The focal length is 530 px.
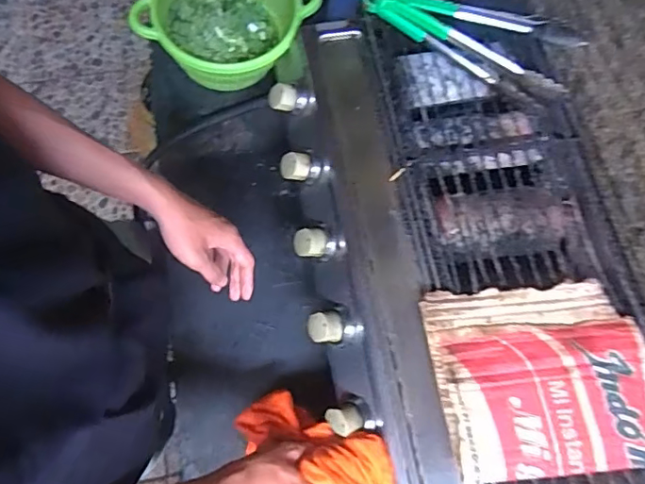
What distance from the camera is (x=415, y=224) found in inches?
28.40

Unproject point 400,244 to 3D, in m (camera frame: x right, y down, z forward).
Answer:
(0.098, 0.001, 0.722)

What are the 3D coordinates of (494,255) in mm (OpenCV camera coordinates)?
(229, 14, 771)

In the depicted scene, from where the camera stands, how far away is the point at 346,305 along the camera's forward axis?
28.47 inches

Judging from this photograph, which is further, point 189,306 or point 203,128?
point 203,128

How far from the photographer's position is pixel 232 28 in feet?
2.886

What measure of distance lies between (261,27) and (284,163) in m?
0.317

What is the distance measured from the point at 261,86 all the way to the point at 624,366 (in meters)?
0.654

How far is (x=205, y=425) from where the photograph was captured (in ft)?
2.586

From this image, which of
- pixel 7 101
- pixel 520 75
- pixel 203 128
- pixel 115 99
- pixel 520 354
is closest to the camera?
pixel 7 101

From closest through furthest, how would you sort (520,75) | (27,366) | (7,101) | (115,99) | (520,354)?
(27,366) < (7,101) < (520,354) < (520,75) < (115,99)

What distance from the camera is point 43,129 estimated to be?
0.462 meters

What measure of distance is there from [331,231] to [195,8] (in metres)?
0.470

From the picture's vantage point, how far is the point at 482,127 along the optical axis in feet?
2.633

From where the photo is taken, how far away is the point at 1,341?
0.270 m

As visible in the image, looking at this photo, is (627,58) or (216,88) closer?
(627,58)

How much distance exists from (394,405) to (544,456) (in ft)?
0.515

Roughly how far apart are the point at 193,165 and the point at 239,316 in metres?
0.276

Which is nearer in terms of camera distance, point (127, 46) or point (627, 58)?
point (627, 58)

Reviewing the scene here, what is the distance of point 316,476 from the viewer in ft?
2.041

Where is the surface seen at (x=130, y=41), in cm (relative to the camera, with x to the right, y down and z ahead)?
(-65.1, -68.1, 167.0)

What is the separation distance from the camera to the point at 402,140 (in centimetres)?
75.0

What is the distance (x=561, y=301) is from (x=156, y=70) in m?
0.744
